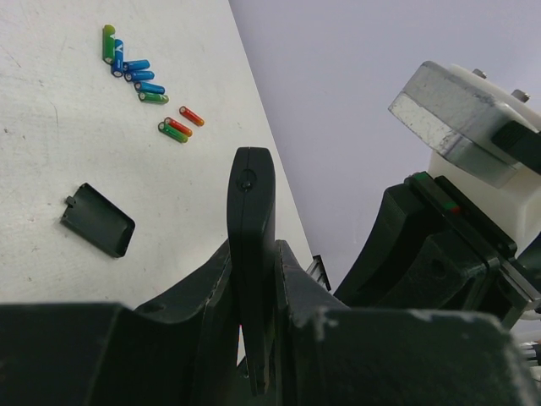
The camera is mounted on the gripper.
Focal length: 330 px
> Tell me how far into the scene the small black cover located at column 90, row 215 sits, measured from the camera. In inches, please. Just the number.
10.1
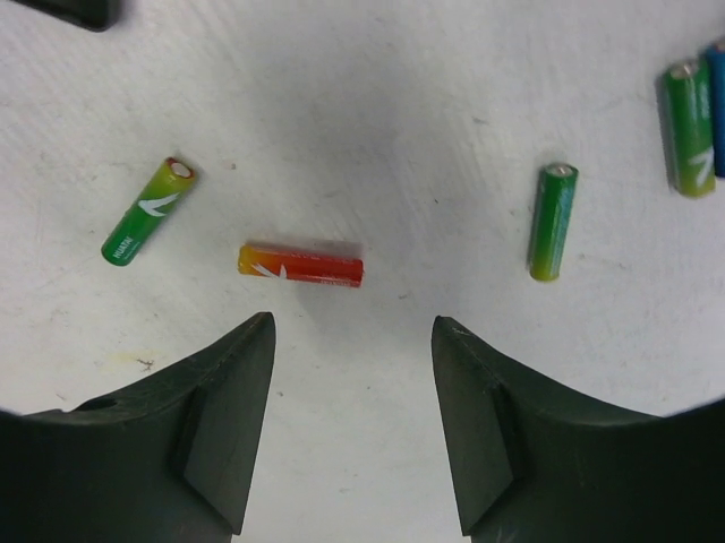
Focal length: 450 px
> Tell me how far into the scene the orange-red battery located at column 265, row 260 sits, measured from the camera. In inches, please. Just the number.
6.1
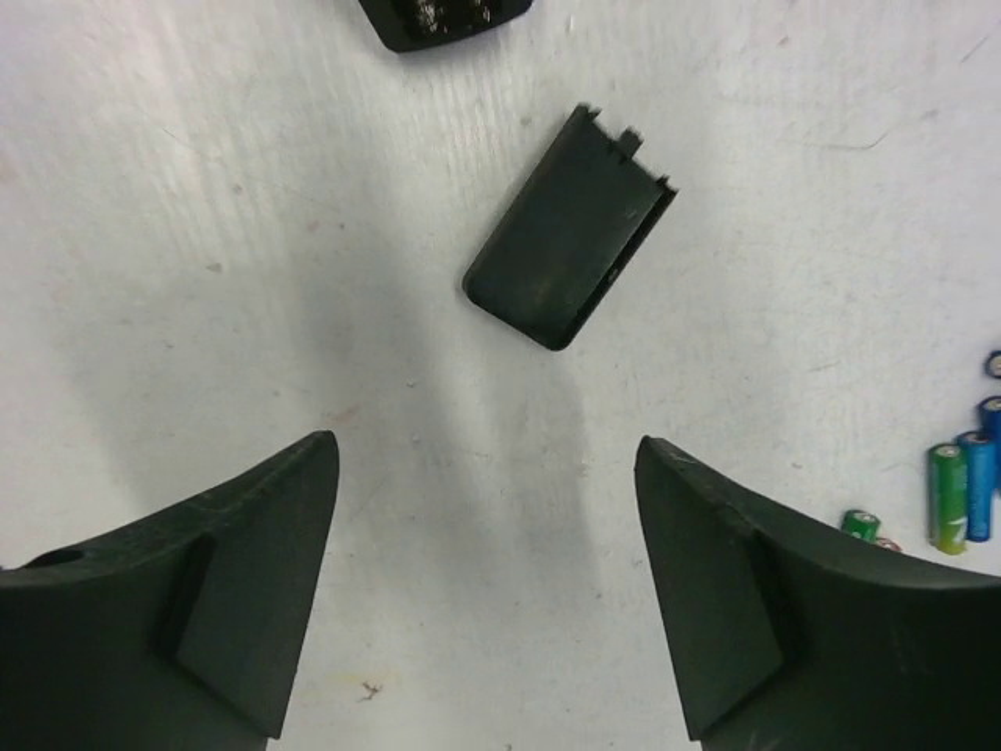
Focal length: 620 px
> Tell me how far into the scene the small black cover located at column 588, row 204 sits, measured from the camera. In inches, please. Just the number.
6.6
